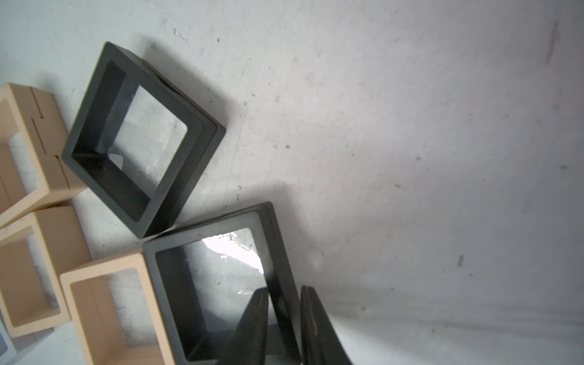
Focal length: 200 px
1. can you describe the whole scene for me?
several square frame-like boxes with clear middles sit on a pale surface, grouped toward the left. two are black and three are peach or tan. dark gripper fingers poke in from the bottom edge, and the right side is mostly empty.
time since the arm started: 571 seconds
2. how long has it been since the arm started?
it's been 571 seconds.
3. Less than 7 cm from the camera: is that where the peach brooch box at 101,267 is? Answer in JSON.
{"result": false}
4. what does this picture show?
it shows a robot gripper over a light surface with some black and peach square frame boxes on it.
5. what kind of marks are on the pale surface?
it has small dark specks and smudges scattered over it.
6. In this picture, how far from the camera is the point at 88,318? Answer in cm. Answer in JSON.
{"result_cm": 12.3}
